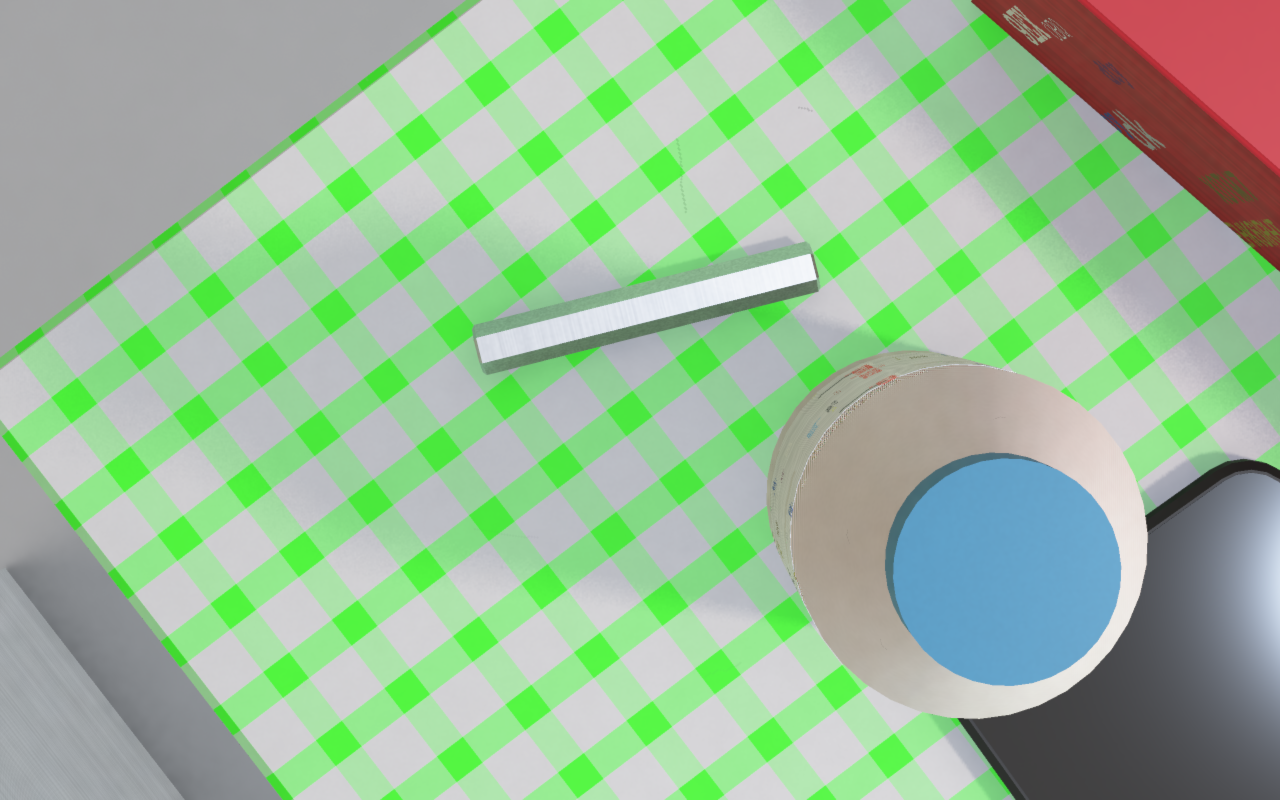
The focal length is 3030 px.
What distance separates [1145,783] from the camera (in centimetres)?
53.0

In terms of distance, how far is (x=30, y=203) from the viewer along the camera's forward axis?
53.91 inches

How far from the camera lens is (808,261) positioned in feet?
1.726

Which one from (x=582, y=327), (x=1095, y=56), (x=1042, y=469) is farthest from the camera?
(x=582, y=327)

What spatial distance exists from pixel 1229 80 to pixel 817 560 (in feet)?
0.319

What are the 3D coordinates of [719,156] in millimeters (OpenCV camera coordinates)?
(14, -43, 533)

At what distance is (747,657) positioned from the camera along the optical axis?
0.537 metres

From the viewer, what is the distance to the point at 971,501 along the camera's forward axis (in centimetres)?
39.8

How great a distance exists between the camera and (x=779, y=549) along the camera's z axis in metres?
0.507

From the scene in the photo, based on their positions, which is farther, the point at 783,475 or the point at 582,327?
the point at 582,327

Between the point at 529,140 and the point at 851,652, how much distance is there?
136mm

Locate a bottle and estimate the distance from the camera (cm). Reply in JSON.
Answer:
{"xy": [957, 531], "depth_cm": 39.8}

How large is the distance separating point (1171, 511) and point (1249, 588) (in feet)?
0.063

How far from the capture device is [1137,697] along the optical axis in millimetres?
529

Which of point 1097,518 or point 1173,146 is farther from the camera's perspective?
point 1173,146

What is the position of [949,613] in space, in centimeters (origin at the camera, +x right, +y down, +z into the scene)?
(4.1, 2.8, 39.8)

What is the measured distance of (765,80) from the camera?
1.748 ft
